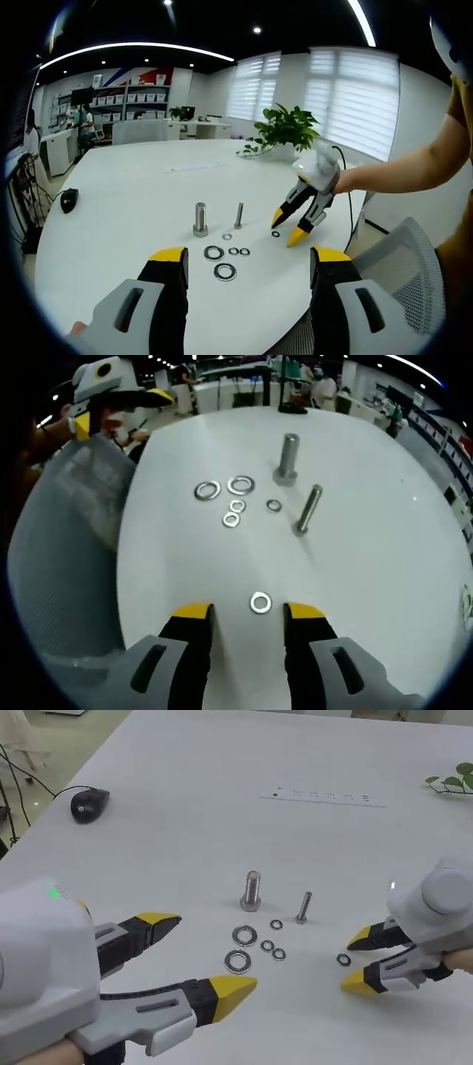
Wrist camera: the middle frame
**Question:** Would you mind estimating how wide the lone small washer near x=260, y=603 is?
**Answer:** 1.9 centimeters

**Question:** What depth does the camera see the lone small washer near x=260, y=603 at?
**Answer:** 12.1 centimeters

